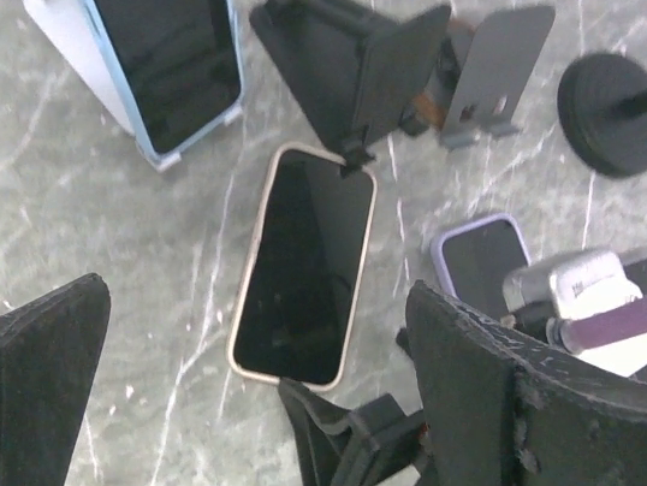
Turned upside down by a half turn, would the image show the small white stand @ (54, 7) in its left half?
No

After the wrist spins the camera 180 degrees about its viewing axis, where does the small white stand @ (54, 7) appear, right or left?
Right

